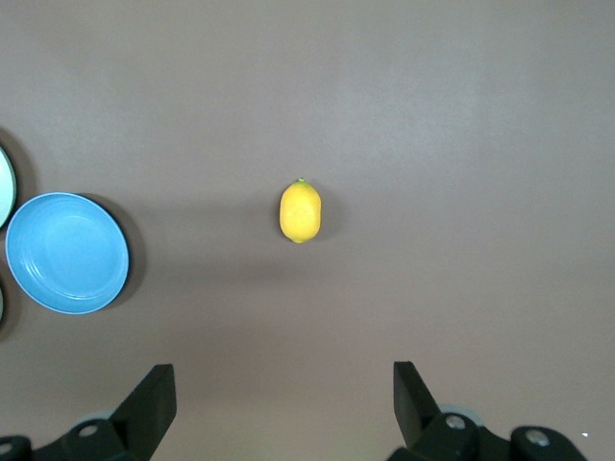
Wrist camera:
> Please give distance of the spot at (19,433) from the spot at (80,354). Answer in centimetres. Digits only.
20.6
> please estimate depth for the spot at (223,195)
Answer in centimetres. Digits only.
57.5
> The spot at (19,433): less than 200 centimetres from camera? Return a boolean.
True
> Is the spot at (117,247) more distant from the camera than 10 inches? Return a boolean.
True
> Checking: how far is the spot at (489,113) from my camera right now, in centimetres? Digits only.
53.1
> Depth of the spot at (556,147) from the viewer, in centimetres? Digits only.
53.4
